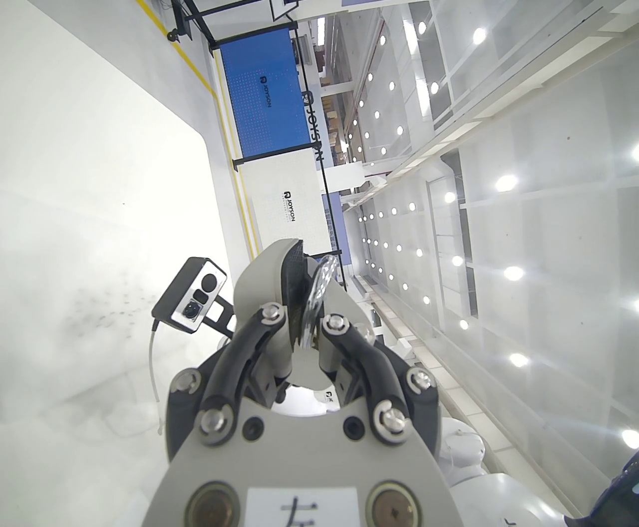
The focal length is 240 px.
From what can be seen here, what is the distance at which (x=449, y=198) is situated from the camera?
15.641 feet

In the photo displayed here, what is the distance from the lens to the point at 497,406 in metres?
4.321

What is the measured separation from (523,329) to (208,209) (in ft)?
16.439

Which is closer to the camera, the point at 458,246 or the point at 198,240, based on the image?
the point at 198,240

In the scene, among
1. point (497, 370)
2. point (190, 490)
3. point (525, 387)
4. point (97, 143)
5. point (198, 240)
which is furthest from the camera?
point (497, 370)

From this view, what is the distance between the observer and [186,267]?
215 millimetres

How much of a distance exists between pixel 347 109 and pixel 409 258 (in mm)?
4314

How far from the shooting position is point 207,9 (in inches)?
89.70

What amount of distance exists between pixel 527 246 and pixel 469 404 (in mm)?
3357

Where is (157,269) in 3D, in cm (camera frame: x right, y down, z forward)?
(-25.5, 1.0, 38.8)

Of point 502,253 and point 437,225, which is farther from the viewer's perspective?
point 437,225

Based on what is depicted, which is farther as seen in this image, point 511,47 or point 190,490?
point 511,47

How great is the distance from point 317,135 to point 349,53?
170.13 inches

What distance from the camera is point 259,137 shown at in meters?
2.915

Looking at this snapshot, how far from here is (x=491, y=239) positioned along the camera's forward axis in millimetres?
4034

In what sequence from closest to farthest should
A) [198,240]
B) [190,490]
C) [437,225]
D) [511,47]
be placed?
[190,490]
[198,240]
[511,47]
[437,225]

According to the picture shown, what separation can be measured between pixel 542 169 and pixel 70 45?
461.4 cm

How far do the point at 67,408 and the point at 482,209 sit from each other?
16.994ft

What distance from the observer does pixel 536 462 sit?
3.575 meters

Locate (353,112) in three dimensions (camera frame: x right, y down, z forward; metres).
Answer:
(1.136, -4.051, 6.277)

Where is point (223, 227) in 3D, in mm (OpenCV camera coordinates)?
(-898, -375, 2460)

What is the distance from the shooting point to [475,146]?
399.9 centimetres

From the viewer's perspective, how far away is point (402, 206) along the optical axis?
623.8 centimetres
